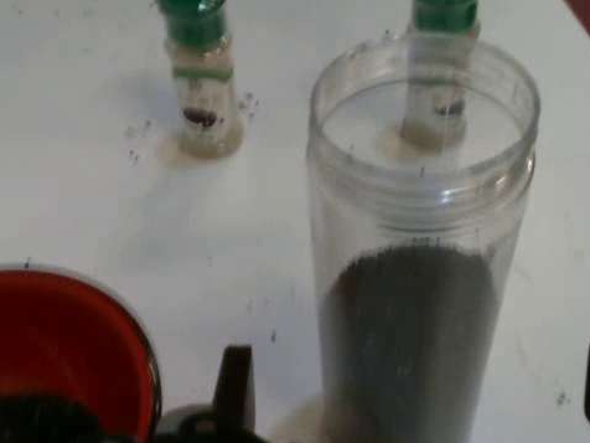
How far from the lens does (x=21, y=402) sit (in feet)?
1.152

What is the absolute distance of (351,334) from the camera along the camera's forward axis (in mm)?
248

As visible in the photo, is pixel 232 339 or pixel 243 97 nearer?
pixel 232 339

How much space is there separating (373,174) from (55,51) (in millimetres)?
426

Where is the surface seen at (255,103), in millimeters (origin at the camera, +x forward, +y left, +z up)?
(494, 26, 78)

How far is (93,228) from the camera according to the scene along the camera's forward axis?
0.430m

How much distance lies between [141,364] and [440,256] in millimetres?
150

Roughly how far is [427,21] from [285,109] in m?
0.127

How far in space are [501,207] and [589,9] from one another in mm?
971

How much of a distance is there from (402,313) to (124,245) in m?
0.232

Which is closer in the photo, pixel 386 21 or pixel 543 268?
pixel 543 268

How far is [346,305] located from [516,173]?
7.1cm

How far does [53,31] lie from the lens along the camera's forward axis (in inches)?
22.39

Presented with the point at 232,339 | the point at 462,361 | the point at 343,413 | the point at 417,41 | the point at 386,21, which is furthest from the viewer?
the point at 386,21

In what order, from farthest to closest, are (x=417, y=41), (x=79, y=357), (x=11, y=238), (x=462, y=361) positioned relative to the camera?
(x=11, y=238) → (x=79, y=357) → (x=462, y=361) → (x=417, y=41)

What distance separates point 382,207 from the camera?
0.195 metres

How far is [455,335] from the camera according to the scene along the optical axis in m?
0.240

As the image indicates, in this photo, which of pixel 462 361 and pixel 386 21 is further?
pixel 386 21

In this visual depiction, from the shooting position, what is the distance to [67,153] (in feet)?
1.561

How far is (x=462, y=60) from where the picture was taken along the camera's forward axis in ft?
0.719

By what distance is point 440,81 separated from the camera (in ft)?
0.721

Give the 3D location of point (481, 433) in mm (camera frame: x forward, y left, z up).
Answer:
(329, -81, -93)

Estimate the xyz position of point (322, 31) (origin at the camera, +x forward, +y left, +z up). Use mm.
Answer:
(540, -20, 136)
